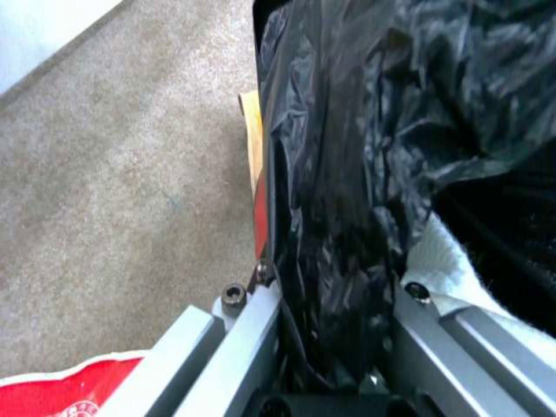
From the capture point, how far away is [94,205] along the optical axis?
363 mm

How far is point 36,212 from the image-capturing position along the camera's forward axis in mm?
339

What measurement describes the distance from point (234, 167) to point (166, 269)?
16.1cm

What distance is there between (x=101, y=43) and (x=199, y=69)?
0.16 m

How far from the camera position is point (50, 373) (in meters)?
0.27

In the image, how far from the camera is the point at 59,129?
15.47 inches

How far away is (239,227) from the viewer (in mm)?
412

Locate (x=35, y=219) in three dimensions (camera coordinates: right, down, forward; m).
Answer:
(-0.288, 0.012, 0.335)

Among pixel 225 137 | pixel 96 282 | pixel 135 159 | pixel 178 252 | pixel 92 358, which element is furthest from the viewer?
pixel 225 137

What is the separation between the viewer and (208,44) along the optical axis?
57.8 cm

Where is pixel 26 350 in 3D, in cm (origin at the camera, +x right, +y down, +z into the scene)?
(-25.1, 10.9, 28.2)

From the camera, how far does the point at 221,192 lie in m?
0.43

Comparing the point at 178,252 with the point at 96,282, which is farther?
the point at 178,252

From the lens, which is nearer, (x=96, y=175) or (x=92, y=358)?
(x=92, y=358)

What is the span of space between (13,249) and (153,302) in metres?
0.16

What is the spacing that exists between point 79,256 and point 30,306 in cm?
5.7

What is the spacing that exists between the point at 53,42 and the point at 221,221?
31.2 cm

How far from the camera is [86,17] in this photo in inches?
17.58

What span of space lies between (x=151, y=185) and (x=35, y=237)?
13.7cm

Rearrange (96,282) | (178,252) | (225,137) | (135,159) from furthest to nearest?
(225,137), (135,159), (178,252), (96,282)

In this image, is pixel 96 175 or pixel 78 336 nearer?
pixel 78 336

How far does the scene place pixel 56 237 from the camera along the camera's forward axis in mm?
334

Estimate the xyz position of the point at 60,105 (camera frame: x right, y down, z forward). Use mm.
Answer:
(-315, -111, 409)
